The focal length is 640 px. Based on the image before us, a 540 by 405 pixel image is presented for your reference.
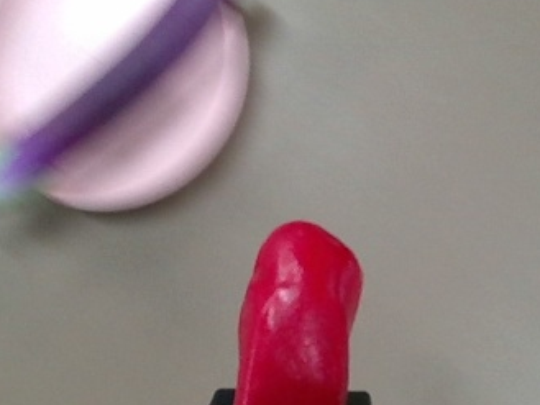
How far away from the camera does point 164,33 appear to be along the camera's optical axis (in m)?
0.411

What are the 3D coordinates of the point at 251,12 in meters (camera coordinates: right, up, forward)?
(-0.012, 0.136, 0.459)

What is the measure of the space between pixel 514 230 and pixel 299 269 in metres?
0.310

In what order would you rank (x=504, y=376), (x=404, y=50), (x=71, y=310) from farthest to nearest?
(x=71, y=310) > (x=404, y=50) > (x=504, y=376)

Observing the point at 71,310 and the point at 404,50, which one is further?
the point at 71,310

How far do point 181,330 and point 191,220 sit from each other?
0.077 m

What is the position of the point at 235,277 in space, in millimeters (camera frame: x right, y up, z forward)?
(-23, -52, 445)

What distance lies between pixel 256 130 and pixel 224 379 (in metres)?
0.174

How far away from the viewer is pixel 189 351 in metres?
0.446

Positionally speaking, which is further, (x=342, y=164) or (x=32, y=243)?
(x=32, y=243)

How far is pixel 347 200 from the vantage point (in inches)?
17.09

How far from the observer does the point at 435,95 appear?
1.407 ft

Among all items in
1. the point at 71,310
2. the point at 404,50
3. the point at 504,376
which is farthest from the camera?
the point at 71,310

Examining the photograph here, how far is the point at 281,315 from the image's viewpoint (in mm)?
139

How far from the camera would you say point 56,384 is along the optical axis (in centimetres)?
46.3

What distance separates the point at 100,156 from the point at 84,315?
0.113 metres

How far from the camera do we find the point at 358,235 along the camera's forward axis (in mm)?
431

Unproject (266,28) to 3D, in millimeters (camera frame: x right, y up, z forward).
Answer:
(-1, 123, 456)

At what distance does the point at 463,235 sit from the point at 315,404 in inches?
12.23

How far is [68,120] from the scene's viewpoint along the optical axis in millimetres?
420

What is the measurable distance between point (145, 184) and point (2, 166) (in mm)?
88

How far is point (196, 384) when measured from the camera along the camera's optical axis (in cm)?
44.4
